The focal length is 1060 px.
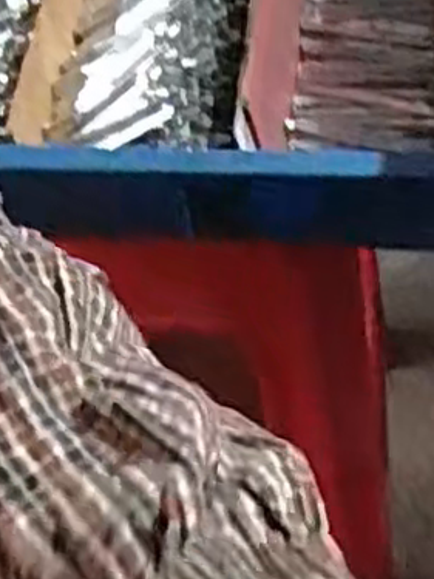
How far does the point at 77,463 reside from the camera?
0.841 feet

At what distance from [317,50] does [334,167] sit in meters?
0.177

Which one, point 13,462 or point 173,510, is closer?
point 173,510

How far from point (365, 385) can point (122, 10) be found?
332mm

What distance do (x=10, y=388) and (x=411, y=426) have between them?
0.851 m

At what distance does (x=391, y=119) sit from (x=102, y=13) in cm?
18.1

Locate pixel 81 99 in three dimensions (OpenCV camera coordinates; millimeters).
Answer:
(-70, -98, 562)

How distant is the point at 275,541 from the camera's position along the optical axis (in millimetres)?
233

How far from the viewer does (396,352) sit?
3.535 feet

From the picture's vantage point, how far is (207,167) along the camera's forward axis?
1.643ft

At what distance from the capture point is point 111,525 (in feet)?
0.733

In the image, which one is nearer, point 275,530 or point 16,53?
point 275,530

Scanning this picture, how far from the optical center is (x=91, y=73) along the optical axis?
567mm

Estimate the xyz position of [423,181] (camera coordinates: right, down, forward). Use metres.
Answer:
(0.093, -0.048, 0.479)

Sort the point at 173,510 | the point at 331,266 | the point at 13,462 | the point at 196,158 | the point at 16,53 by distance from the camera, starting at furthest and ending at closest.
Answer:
the point at 331,266 > the point at 16,53 > the point at 196,158 > the point at 13,462 > the point at 173,510

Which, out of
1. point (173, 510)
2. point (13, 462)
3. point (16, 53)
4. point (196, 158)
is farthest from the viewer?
point (16, 53)

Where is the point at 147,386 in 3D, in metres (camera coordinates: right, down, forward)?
(-0.018, 0.025, 0.268)

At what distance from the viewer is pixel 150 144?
51.7cm

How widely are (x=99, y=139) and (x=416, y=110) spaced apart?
17.9 centimetres

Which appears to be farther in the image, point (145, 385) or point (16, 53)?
point (16, 53)

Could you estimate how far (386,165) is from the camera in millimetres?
486

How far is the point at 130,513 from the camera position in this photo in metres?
0.225

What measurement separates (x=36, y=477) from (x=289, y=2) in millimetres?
468
